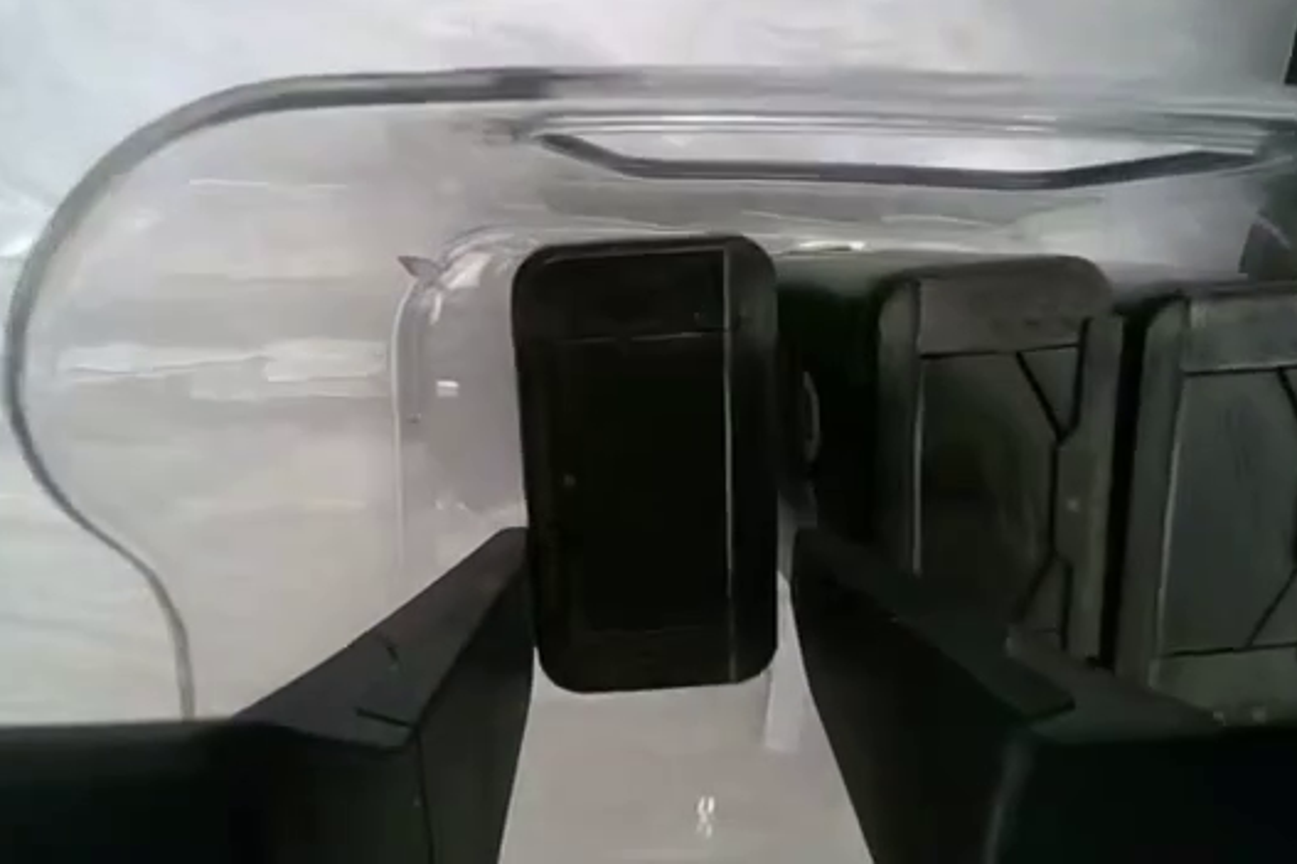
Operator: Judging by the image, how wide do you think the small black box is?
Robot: 31 mm
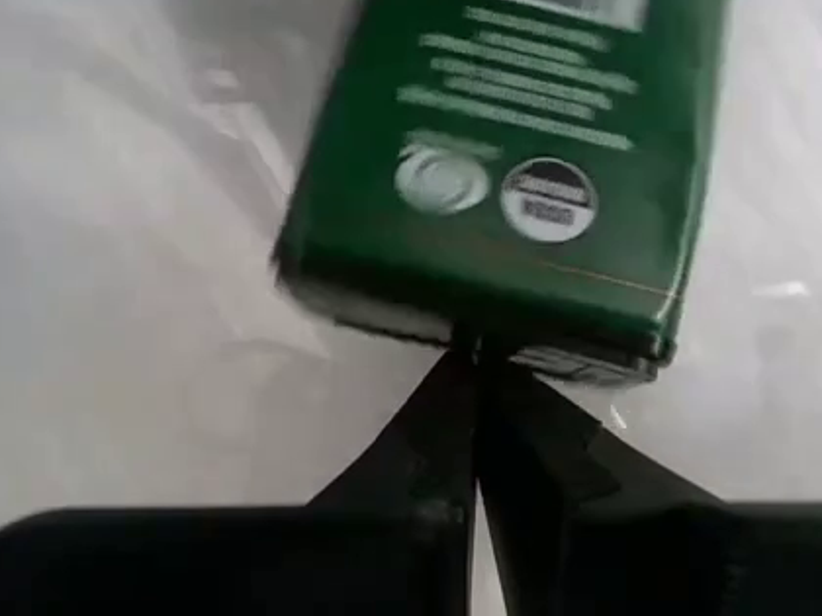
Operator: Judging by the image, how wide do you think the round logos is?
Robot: 14 mm
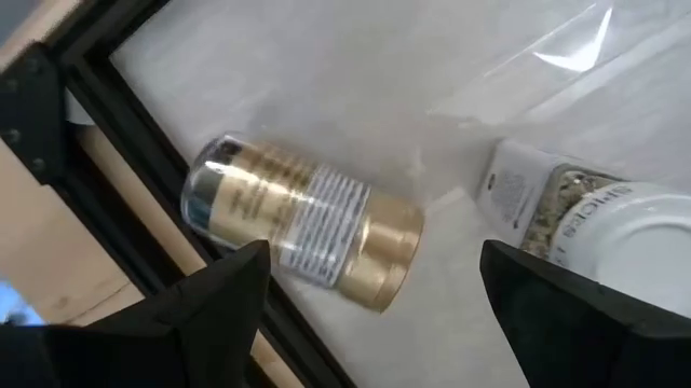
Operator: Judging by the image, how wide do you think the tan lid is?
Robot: 27 mm
